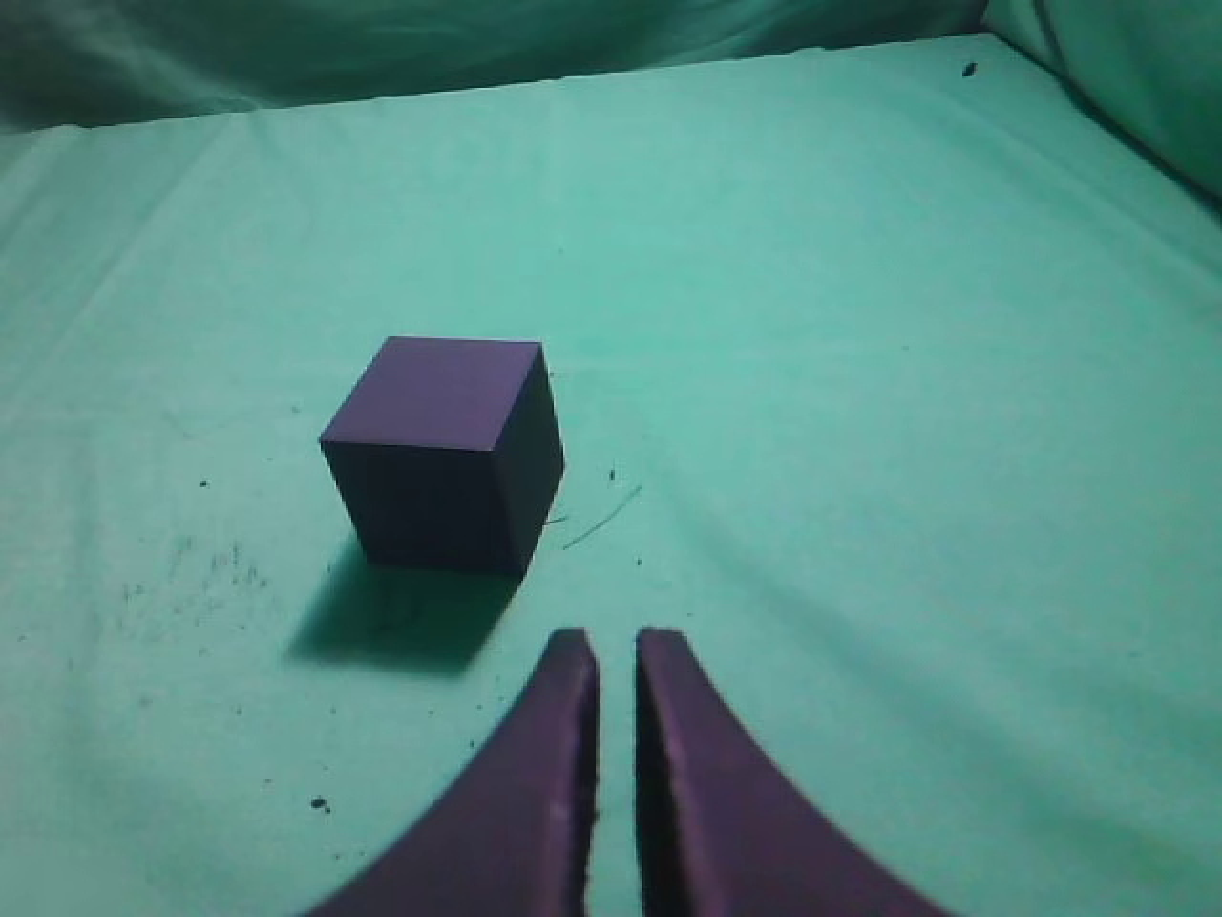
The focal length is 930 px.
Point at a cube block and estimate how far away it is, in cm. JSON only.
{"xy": [443, 449], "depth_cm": 27.7}
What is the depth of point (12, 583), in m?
0.332
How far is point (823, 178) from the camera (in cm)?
50.1
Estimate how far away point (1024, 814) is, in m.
0.231
